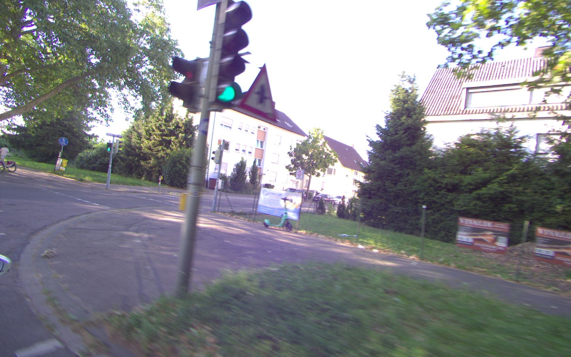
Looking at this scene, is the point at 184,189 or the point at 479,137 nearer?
the point at 479,137

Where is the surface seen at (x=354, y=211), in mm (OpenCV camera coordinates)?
(4532, 1630, 19513)

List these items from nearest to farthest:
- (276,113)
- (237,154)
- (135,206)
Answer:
(276,113), (135,206), (237,154)

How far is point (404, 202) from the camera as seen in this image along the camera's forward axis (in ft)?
52.8

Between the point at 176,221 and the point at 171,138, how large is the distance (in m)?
23.0

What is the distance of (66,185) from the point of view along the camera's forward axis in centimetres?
1783

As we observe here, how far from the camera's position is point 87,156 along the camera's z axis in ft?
133

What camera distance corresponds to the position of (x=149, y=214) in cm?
1054

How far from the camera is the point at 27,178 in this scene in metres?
18.0

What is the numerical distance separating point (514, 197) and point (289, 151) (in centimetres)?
3703

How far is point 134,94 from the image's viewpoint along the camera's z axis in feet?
71.4

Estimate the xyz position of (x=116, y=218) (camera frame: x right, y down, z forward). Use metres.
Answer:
(-5.19, 0.93, 8.96)

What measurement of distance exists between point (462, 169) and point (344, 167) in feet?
145

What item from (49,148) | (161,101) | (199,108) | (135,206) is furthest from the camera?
(49,148)

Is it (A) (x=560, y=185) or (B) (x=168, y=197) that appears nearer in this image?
(A) (x=560, y=185)

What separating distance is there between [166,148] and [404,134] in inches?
981

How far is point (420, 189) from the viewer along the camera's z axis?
15.1m

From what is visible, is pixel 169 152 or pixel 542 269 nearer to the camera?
pixel 542 269

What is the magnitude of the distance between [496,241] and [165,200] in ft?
51.6

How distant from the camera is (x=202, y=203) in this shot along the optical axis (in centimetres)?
335

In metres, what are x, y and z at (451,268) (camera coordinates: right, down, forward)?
(4.71, 2.25, 8.40)

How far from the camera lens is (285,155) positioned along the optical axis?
47330 millimetres

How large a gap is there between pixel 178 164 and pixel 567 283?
26843 mm
